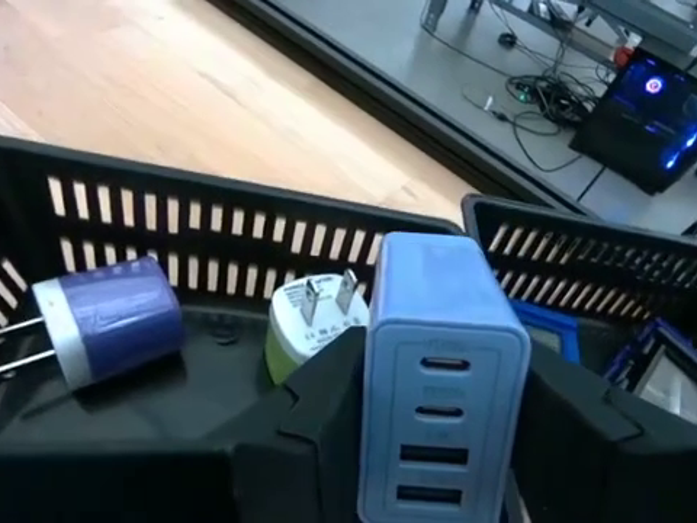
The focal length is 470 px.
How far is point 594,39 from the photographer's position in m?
2.16

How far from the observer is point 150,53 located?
303mm

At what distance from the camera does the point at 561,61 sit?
236.3cm

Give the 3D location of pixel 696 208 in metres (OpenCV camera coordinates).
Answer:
(1.560, -0.239, 1.989)

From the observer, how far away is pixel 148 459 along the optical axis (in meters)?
0.04

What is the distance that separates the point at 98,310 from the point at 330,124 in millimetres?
188

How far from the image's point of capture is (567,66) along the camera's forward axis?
233.6cm

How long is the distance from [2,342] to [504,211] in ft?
0.62

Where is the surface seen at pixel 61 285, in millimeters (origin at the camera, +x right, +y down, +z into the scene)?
(-91, 8, 155)

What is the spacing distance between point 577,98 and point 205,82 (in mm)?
2298

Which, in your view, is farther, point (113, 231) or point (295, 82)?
point (295, 82)

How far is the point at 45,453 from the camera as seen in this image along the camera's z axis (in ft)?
0.12

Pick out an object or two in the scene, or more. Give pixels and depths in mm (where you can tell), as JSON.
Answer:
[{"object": "lilac plug block", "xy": [111, 323], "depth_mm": 153}, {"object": "black mesh basket", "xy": [205, 186]}, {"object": "pale blue charger block", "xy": [443, 340], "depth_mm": 75}]

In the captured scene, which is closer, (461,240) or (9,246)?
(461,240)

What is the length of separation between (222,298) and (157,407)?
47mm

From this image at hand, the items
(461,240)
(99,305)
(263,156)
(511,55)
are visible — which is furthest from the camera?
(511,55)

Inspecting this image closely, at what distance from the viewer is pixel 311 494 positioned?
58 millimetres

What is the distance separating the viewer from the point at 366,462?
83 mm
